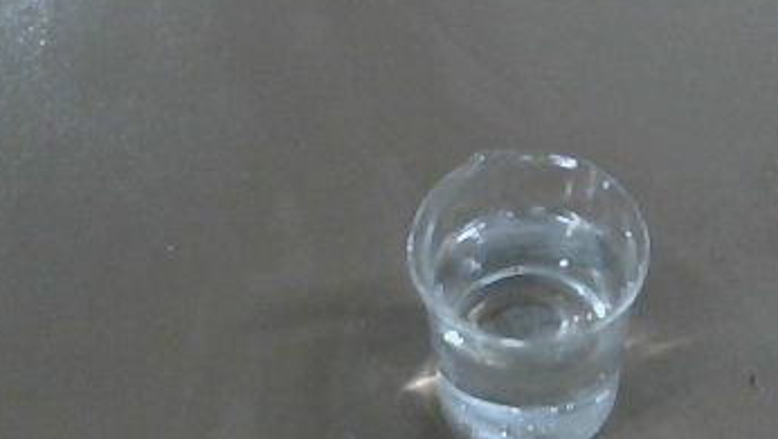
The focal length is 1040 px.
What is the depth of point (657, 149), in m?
0.307
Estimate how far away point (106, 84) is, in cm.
32.5
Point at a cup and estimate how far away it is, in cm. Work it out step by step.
Location: (516, 395)
Opposite edges: (412, 277), (626, 330)
Apparent size = sqrt((626 - 412)**2 + (330 - 277)**2) = 220 px
True size ~ 4.8 cm
Depth = focal length * true size / apparent size = 1040 * 4.8 / 220 = 22.7 cm
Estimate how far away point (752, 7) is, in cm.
33.9
